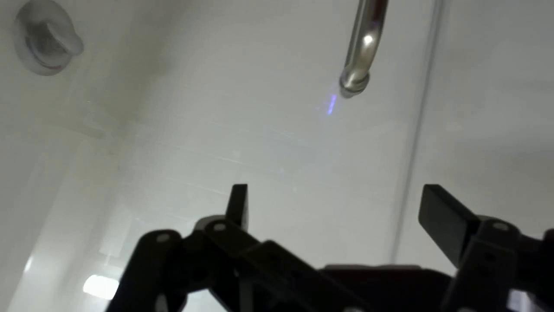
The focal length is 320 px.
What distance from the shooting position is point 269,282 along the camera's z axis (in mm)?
86

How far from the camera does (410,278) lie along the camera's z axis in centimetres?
9.8

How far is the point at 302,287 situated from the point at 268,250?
0.02 metres

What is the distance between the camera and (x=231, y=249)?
105mm

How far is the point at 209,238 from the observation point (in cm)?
11.2

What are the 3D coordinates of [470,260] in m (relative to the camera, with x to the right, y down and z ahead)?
(0.057, 0.030, 0.094)

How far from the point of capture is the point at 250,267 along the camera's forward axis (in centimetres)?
9.1

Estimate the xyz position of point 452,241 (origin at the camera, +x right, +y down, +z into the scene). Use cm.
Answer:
(7.5, 3.6, 13.7)

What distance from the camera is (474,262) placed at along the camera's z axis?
0.09 meters

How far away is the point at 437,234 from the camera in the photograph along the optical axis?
14.4 cm

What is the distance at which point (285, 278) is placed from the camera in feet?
0.28

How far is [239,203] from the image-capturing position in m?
0.14

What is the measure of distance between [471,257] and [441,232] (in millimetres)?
54

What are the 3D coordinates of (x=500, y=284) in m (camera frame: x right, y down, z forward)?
(0.059, 0.034, 0.084)

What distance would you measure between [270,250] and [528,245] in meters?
0.10
